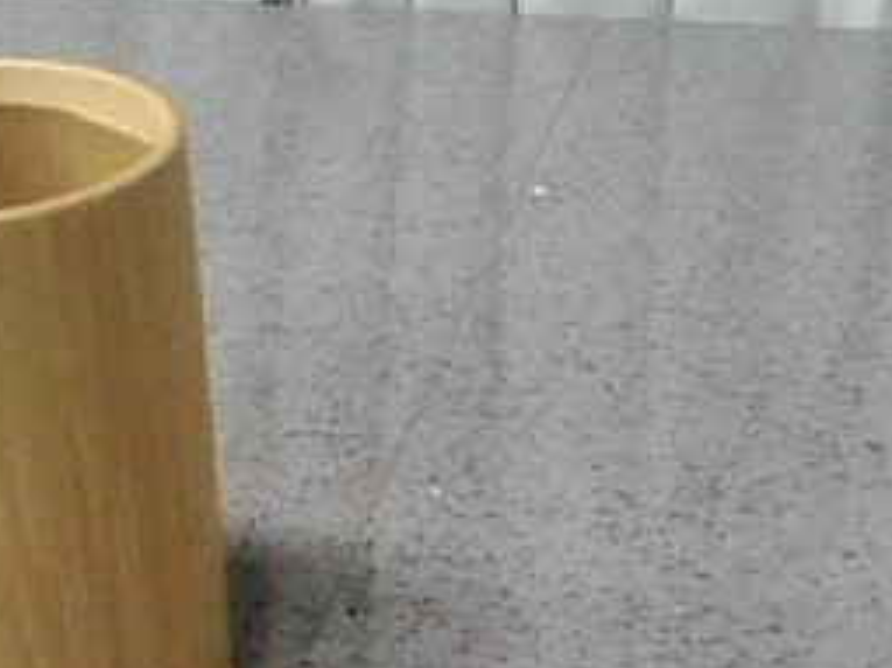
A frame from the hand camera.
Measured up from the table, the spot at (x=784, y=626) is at 0 millimetres.
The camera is 240 millimetres above the table.
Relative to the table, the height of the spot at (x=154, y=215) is 120 millimetres.
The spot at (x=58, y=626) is 47 millimetres above the table.
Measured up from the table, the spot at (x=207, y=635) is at 26 millimetres.
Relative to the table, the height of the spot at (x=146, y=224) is 119 millimetres.
